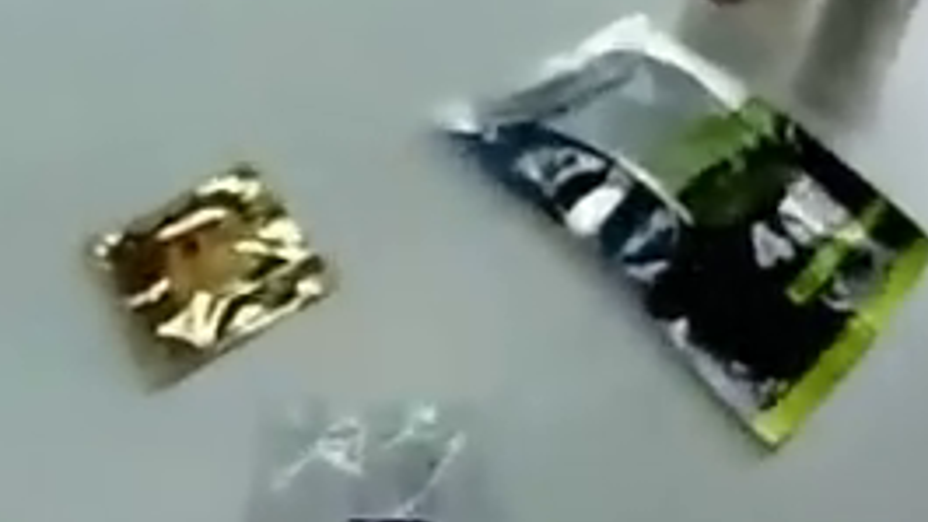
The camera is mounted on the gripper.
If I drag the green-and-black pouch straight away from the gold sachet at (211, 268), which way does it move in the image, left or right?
right

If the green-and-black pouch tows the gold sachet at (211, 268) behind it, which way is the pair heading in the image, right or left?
right

